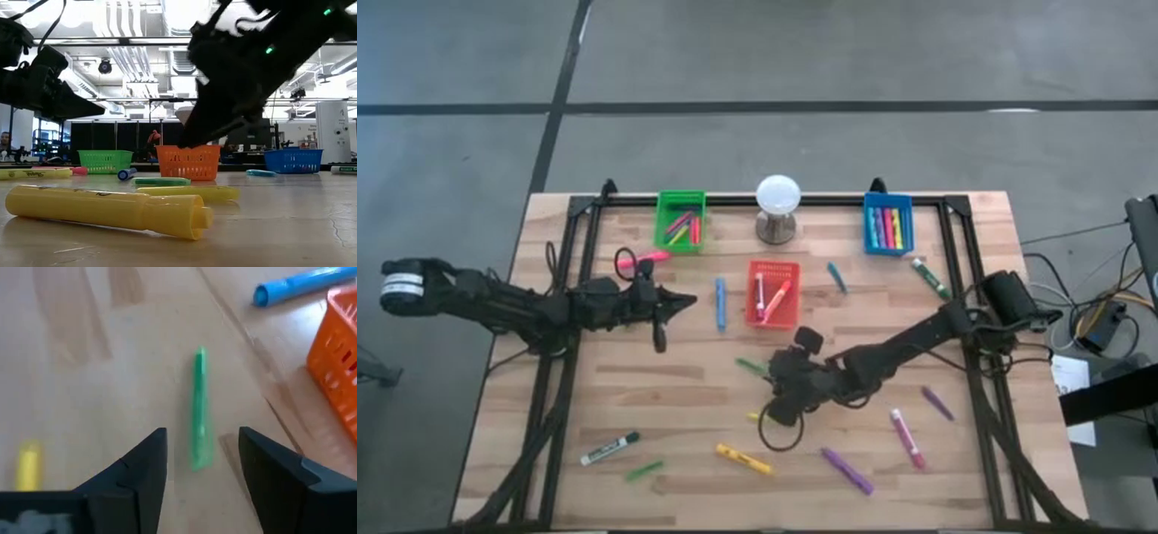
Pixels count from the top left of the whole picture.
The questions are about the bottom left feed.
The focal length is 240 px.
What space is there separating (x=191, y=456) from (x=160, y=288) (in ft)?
0.483

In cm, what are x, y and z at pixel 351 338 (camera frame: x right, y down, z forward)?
(9.2, -3.3, 12.5)

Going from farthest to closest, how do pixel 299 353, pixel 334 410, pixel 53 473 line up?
1. pixel 299 353
2. pixel 334 410
3. pixel 53 473

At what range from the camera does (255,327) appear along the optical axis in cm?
19.5

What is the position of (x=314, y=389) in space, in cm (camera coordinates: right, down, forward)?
(9.8, -0.8, 17.2)

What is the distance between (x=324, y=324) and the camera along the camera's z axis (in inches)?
5.57

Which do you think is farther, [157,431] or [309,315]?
[309,315]

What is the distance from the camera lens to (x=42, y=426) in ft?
0.496

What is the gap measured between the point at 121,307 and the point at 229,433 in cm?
13.3

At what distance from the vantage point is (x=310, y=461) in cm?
7.2

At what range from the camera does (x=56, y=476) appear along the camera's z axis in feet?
0.455

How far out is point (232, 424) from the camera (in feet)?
0.516

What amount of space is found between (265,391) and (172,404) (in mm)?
66

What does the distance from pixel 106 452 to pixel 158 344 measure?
0.086m

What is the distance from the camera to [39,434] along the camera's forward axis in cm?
14.9

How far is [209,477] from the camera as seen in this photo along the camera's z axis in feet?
0.468

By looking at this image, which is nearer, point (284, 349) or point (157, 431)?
point (157, 431)
